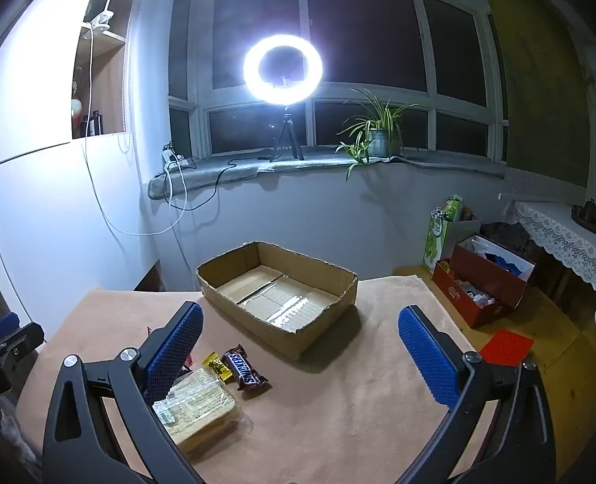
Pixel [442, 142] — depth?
It's 1.416 m away.
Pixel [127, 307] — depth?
It's 0.396 m away.
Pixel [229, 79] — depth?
It's 1.201 m away.
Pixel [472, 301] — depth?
It's 0.576 m away.
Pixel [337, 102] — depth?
It's 1.316 m away.
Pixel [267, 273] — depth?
It's 0.504 m away.
